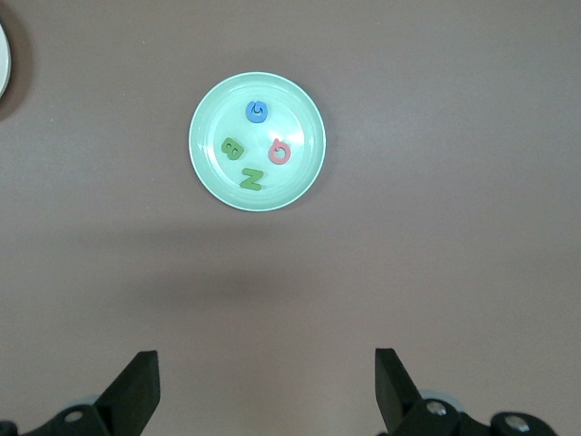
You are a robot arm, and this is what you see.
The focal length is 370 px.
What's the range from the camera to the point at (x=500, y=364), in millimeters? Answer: 587 mm.
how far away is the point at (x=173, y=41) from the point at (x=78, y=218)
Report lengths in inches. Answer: 12.2 in.
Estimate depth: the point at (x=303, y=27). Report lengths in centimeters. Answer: 53.2 cm.
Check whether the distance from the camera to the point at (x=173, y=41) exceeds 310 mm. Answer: Yes.
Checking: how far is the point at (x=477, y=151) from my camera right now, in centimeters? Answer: 54.7 cm.
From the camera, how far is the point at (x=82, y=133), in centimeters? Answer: 55.8 cm.
